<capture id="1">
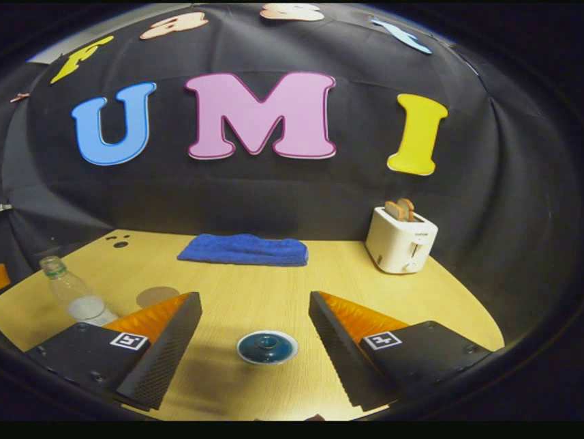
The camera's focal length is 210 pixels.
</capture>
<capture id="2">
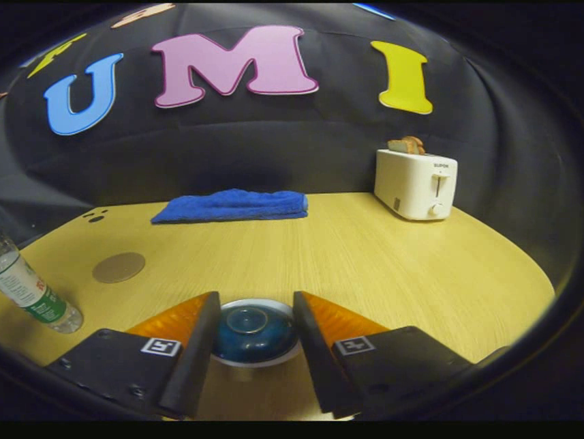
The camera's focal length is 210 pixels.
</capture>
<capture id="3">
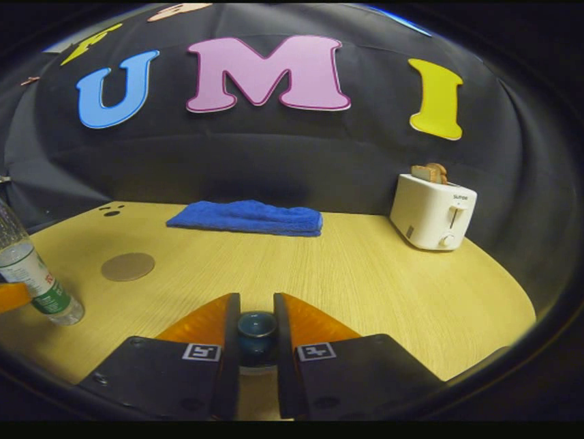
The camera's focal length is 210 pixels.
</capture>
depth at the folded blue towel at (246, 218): 45.4 centimeters.
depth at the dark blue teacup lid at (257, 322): 10.3 centimeters.
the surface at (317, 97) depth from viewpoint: 35.9 centimeters.
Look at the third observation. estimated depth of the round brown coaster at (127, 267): 24.3 centimeters.
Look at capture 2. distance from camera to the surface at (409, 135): 45.5 centimeters.
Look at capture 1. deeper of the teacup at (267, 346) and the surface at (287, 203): The surface at (287, 203).
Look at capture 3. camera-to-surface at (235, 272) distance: 28.8 centimeters.
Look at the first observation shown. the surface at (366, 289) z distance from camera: 45.1 centimeters.
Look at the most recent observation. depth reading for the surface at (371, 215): 55.7 centimeters.
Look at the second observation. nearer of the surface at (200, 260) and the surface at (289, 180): The surface at (200, 260).
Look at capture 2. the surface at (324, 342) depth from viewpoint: 7.8 centimeters.
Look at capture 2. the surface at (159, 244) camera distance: 31.0 centimeters.
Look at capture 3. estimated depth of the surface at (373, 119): 39.2 centimeters.
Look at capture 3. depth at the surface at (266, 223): 43.0 centimeters.
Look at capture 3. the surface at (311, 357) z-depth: 6.2 centimeters.
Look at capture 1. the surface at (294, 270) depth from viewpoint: 51.7 centimeters.
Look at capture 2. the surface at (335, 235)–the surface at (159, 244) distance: 31.2 centimeters.
